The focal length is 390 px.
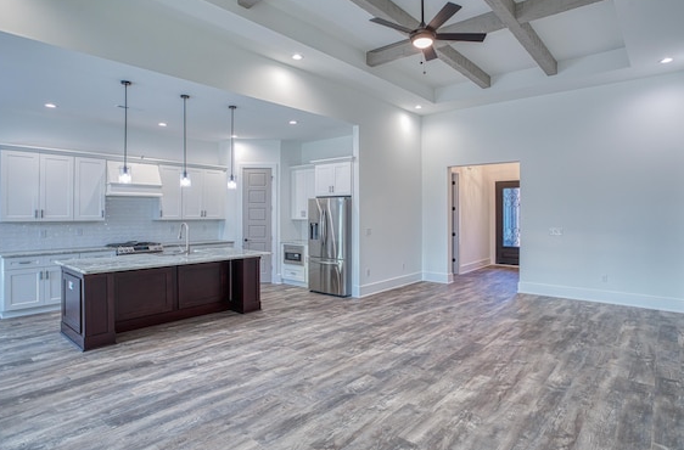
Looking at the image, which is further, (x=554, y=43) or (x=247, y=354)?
(x=554, y=43)

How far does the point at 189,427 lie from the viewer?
2.64 metres

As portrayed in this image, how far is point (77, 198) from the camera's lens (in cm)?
610

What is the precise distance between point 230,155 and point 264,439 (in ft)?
20.5

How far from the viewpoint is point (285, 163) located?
785 cm

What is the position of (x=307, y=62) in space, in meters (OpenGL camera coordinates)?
(-0.47, 2.24, -5.28)

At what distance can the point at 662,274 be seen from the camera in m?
5.50

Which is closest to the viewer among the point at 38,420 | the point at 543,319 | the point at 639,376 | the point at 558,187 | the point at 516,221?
the point at 38,420

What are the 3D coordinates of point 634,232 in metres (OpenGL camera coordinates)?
(4.42, -0.12, -5.70)

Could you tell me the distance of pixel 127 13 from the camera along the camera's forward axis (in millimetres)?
3865

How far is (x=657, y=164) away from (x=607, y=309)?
7.36 ft

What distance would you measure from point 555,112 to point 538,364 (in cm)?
459

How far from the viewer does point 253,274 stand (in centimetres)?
564

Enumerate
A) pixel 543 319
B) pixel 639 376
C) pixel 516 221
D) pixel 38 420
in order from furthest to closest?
pixel 516 221 > pixel 543 319 > pixel 639 376 > pixel 38 420

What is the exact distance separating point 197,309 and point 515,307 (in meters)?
4.61

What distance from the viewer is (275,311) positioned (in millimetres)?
5636

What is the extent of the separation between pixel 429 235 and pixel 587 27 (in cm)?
435

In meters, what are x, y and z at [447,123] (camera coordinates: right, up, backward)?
(2.10, 2.03, -7.59)

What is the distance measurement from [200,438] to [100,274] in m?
2.54

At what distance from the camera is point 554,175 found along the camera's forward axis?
6.39 m

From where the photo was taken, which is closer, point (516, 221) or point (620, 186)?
point (620, 186)

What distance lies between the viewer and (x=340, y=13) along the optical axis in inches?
180

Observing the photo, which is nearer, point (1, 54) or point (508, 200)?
point (1, 54)
